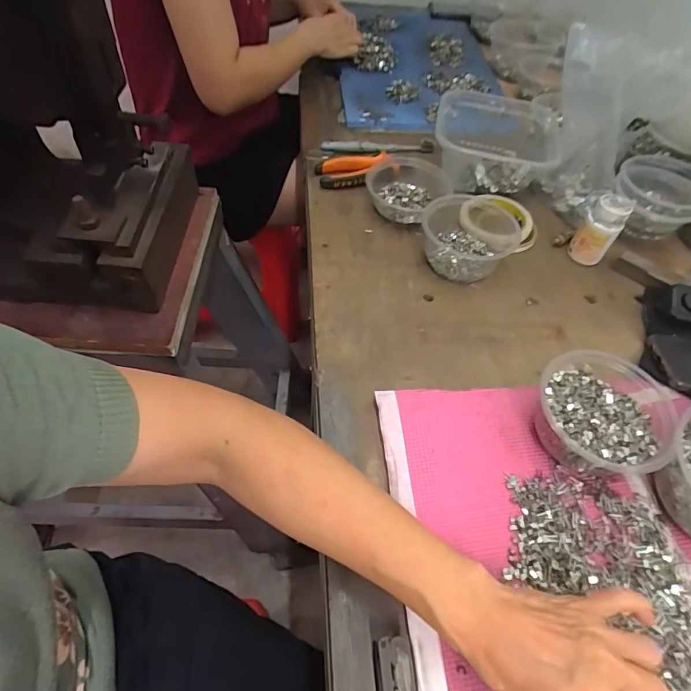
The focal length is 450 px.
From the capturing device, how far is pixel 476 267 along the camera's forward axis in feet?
1.800

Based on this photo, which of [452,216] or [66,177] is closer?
[66,177]

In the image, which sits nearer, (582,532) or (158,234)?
(582,532)

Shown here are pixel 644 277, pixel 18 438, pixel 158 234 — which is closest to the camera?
pixel 18 438

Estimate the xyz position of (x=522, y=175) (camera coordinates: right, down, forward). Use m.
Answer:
(0.247, -0.236, 0.629)

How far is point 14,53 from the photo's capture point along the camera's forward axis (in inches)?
14.26

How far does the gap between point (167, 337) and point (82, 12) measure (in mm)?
315

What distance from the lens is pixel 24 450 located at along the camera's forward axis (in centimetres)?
22.2

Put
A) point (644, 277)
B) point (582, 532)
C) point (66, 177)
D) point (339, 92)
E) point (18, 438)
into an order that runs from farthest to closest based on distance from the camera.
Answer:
point (339, 92), point (644, 277), point (66, 177), point (582, 532), point (18, 438)

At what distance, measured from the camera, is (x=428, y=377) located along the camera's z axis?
473 millimetres

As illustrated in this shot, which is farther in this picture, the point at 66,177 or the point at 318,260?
the point at 318,260

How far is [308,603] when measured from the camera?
94.8cm

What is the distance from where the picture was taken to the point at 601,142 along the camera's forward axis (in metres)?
0.595

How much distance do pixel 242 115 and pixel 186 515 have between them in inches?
29.81

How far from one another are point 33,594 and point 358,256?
1.487ft

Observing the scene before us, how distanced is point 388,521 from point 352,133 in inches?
24.30

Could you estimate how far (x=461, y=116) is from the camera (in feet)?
2.367

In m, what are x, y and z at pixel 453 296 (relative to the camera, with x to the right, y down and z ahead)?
(0.132, -0.059, 0.549)

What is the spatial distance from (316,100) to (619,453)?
69.3 cm

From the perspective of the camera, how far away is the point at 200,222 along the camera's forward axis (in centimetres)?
63.2

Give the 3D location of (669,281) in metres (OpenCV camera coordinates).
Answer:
(0.400, -0.079, 0.557)

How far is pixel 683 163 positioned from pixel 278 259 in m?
0.800

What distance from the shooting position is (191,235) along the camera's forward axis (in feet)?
2.026
